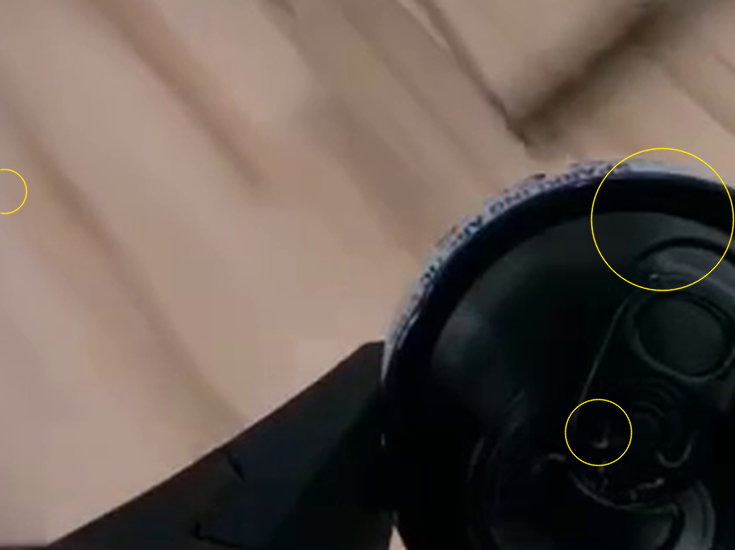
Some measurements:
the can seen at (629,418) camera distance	3.5 inches
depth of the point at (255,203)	17.0 inches
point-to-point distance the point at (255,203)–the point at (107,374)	4.3 inches
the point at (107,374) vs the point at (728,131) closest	The point at (728,131)
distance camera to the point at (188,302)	17.2 inches
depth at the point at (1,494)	17.9 inches
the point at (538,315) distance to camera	3.5 inches
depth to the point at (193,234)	17.4 inches
